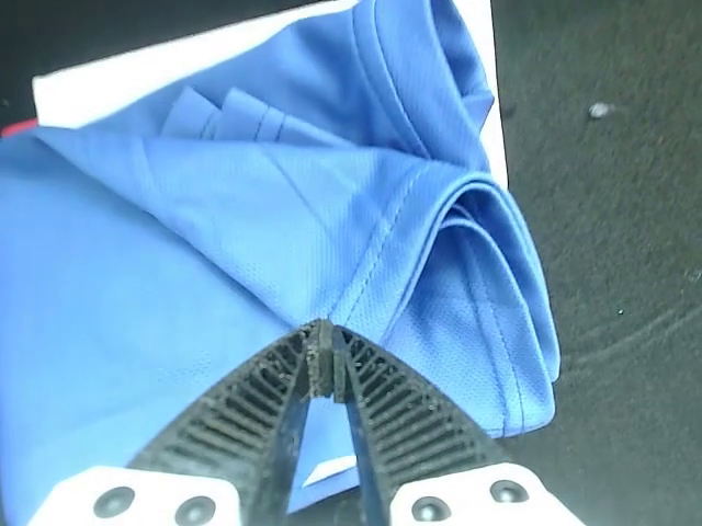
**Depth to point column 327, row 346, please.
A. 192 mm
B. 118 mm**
B

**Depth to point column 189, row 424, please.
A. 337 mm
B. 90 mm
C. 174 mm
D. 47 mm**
B

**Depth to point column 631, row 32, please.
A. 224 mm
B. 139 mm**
A

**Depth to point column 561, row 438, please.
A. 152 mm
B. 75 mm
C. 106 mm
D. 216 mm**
D

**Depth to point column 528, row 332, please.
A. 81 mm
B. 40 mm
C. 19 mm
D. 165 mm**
D

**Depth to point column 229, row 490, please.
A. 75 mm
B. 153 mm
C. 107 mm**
A

